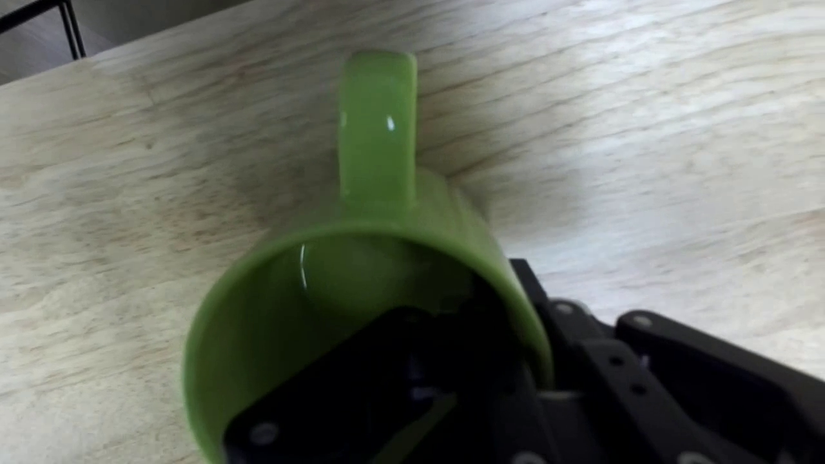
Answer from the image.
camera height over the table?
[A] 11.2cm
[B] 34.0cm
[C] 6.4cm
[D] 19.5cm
[D] 19.5cm
